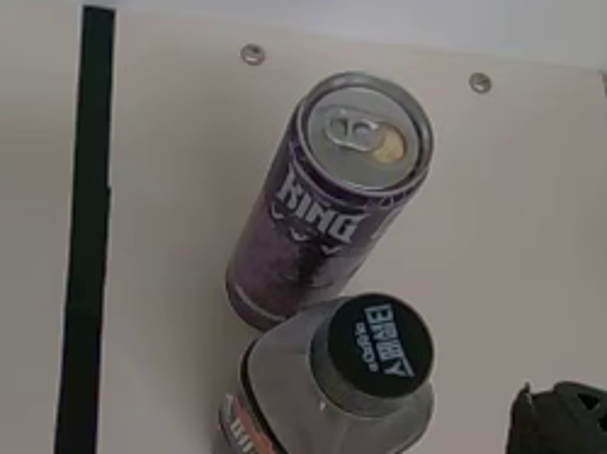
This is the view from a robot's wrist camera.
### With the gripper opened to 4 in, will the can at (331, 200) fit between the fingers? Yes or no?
yes

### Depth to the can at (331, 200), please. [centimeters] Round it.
The depth of the can at (331, 200) is 37 cm.

